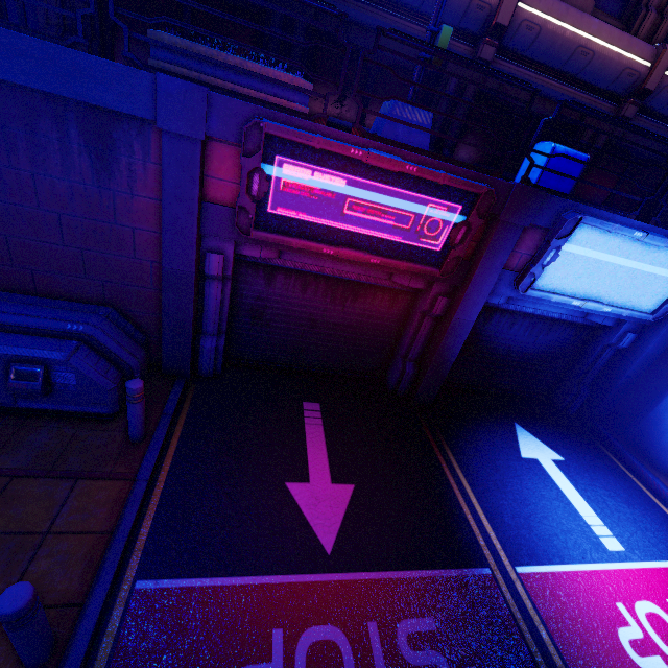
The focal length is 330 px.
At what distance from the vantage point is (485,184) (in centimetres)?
511

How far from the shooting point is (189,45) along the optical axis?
439 centimetres

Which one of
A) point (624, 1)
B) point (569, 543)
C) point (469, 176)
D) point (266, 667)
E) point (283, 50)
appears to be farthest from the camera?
point (624, 1)

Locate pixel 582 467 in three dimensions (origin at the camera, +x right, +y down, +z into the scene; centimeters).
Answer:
(551, 295, 739)

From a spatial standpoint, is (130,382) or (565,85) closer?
(130,382)

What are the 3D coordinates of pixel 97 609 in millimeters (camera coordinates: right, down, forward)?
(-2353, 2737, 3324)

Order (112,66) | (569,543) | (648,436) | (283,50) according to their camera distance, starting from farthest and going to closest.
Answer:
(283,50) → (648,436) → (569,543) → (112,66)

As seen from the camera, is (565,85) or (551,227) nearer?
(551,227)

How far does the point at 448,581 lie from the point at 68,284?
7362 mm

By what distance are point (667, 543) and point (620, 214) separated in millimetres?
6108

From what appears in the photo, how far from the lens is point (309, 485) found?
5305mm

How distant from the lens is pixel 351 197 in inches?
196

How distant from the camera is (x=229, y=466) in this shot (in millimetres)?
5250

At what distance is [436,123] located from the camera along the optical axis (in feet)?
33.3

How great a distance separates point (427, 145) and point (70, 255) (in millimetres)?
6114

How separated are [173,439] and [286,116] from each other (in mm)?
5118

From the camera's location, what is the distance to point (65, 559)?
359 cm

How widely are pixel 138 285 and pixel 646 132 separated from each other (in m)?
8.78

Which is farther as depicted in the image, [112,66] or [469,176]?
[469,176]

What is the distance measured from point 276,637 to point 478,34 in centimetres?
1303

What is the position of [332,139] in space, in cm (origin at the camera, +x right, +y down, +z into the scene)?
(-2, -261, 448)

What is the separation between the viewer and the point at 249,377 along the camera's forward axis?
7176 millimetres

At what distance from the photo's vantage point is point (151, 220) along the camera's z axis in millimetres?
5199
